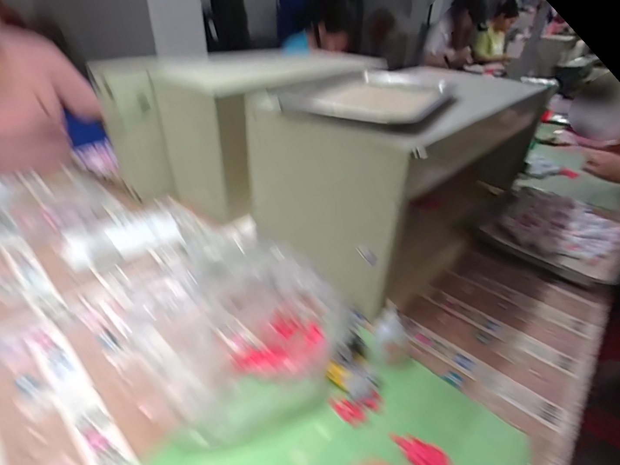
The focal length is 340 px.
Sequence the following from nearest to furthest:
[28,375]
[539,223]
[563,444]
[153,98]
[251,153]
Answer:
[563,444]
[28,375]
[251,153]
[539,223]
[153,98]

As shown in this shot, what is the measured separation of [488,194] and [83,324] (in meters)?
0.79

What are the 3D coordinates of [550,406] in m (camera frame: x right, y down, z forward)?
(0.287, 0.207, 0.407)

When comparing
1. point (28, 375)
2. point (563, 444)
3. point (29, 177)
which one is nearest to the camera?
point (563, 444)

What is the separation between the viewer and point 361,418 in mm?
395

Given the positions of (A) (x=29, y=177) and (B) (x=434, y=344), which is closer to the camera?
(B) (x=434, y=344)

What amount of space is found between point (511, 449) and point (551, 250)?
0.39 metres

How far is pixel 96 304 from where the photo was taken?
539mm

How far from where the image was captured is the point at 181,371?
0.43 m

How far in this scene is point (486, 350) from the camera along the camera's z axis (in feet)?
1.55

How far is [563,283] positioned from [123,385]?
667 millimetres

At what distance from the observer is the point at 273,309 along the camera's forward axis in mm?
529

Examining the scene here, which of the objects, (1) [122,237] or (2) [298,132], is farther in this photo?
(1) [122,237]

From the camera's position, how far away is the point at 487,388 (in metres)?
0.43

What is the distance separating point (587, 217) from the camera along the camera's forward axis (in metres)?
0.64

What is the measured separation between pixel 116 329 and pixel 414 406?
42.0 centimetres

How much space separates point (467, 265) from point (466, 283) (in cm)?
3.7

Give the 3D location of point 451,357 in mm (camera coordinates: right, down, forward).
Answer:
(194, 171, 467)

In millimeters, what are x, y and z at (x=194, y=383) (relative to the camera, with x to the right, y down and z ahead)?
(-140, 183, 413)

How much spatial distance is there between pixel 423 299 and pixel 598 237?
348 mm

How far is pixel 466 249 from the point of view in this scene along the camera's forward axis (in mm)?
625

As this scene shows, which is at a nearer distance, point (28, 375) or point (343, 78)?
point (28, 375)

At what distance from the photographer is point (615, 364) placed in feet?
2.62
